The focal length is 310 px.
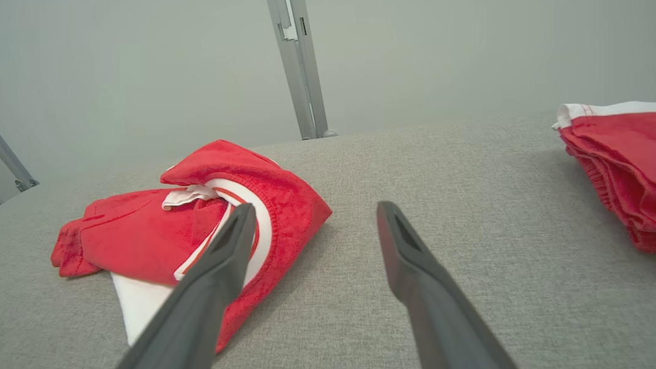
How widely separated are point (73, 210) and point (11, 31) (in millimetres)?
633

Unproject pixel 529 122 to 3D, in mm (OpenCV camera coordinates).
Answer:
(230, -71, 364)

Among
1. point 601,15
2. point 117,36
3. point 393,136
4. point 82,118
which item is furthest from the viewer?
point 82,118

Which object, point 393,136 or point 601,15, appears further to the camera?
point 601,15

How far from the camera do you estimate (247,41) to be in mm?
616

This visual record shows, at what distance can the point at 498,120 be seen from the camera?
0.381 m

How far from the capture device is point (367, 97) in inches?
25.90

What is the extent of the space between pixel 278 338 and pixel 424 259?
140 mm

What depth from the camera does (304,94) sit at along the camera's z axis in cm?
66.2

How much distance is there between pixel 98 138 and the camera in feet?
2.501

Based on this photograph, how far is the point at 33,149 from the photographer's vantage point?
799mm

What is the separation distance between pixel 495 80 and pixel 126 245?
67.2cm

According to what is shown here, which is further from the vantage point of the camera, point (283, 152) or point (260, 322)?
point (283, 152)

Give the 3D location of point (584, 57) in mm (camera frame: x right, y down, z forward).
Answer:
(472, -233, 582)

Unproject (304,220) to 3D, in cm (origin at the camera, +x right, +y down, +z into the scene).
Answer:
(-1.6, 2.6, 21.3)

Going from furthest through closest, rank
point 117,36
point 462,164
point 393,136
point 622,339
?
point 117,36 > point 393,136 > point 462,164 > point 622,339

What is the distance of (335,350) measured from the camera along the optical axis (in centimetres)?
17.7

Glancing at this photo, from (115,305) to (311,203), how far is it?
174 mm

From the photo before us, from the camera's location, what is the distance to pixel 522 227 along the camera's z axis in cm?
23.1

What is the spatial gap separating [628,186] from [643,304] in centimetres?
7.1

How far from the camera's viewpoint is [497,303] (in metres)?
0.187

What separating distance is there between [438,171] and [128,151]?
2.622 ft

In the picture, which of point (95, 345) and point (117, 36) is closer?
point (95, 345)
